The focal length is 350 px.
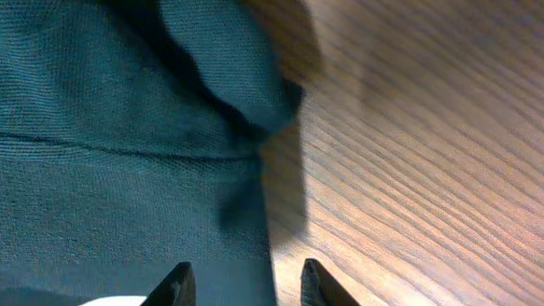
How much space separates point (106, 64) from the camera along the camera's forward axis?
111 millimetres

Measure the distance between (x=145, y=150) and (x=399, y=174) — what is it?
101mm

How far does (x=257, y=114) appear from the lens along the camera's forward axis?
0.418ft

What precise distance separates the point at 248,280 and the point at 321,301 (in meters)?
0.082

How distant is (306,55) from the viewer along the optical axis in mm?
128

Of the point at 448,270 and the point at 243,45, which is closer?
the point at 243,45

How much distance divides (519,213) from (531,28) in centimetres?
7.5

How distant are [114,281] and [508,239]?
0.175 meters

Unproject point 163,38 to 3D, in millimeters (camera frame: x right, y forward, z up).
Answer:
(-37, 117, 39)

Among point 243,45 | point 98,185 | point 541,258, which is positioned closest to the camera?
point 243,45

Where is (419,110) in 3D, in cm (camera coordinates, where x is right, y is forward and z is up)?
(5.5, 13.6, 1.6)

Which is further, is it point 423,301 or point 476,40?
point 423,301

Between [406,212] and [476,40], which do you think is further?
[406,212]

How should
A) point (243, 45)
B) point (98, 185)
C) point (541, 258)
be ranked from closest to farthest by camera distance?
point (243, 45) → point (98, 185) → point (541, 258)

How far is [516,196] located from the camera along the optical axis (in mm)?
149

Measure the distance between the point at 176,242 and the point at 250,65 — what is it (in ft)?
0.262

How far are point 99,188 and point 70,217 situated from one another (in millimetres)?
20

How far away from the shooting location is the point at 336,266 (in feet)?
0.542

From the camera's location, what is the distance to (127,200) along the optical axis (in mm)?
138

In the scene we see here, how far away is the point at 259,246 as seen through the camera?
5.61 inches

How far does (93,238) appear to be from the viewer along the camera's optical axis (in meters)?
0.144

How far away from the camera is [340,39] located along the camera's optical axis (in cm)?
12.6

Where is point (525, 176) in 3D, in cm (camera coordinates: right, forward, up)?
(10.0, 14.6, -0.9)
